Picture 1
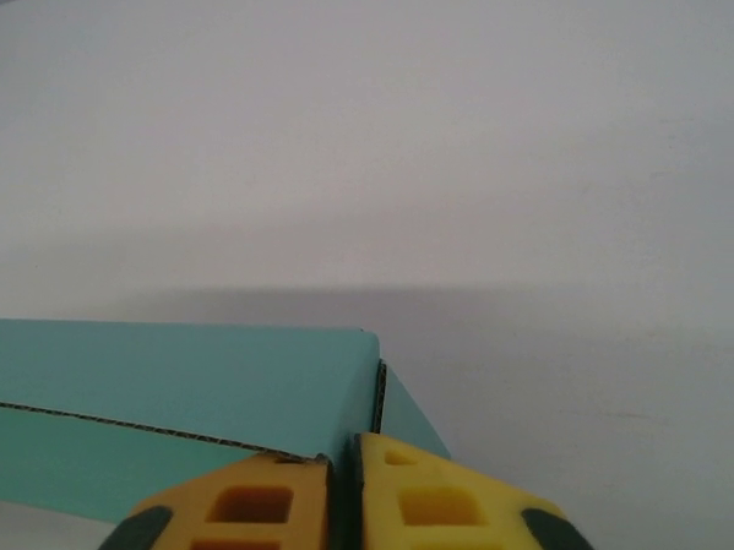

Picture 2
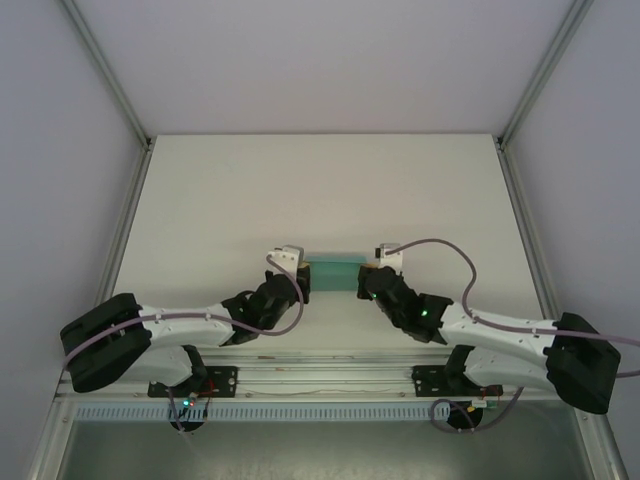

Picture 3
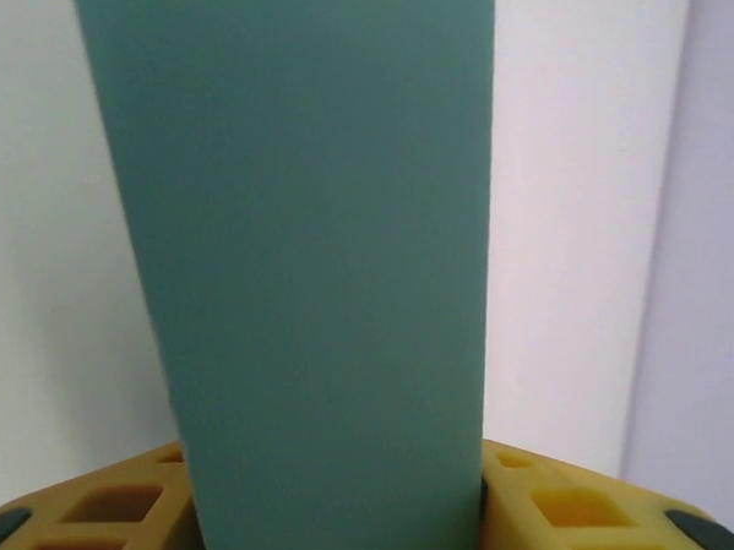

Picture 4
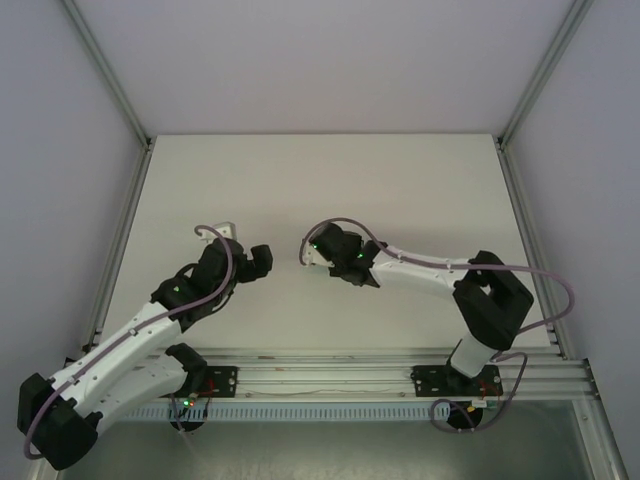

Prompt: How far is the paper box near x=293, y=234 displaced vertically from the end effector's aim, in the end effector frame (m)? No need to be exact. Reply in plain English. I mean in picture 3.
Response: The up/down offset of the paper box near x=293, y=234 from the tool axis, in the tool frame, is 0.05 metres up.

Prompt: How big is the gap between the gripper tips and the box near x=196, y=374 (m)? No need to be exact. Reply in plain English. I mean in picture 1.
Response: From the end effector fingertips to the box near x=196, y=374 it is 0.04 metres.

